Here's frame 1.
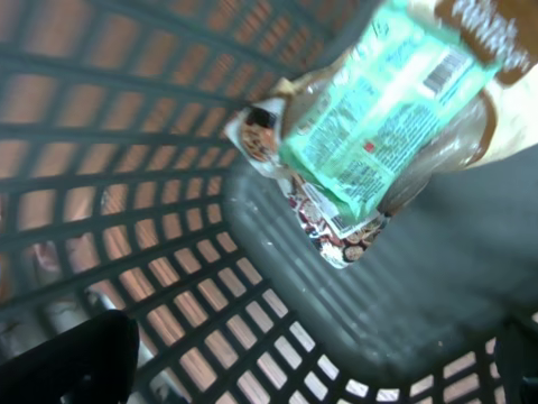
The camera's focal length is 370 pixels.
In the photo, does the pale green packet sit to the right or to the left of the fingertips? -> Right.
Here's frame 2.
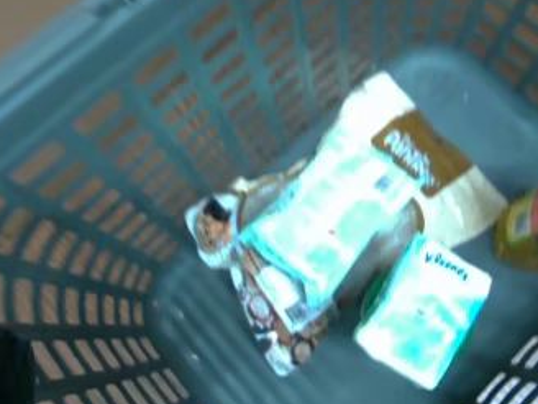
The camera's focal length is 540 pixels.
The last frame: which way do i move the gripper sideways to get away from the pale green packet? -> Left.
